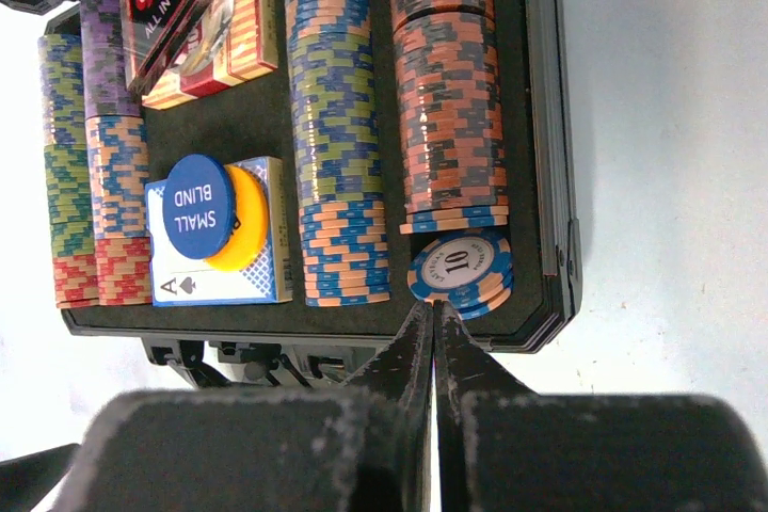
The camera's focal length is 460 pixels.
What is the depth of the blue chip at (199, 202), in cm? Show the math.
Actual size ≈ 4.7 cm
Endpoints: (199, 155), (199, 258)
Apparent size = 258 - 155 = 103 px
Depth = focal length * actual size / apparent size = 460 * 4.7 / 103 = 21.0 cm
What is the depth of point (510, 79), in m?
0.16
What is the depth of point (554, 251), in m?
0.16
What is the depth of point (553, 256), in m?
0.16
